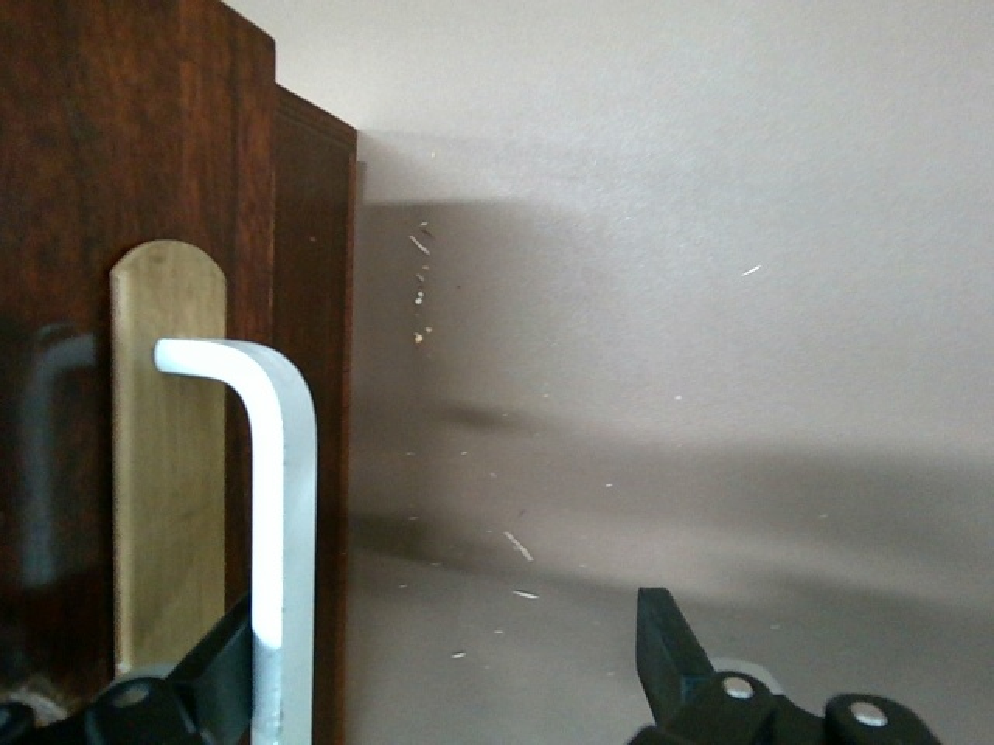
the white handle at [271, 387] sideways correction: Left 38 mm
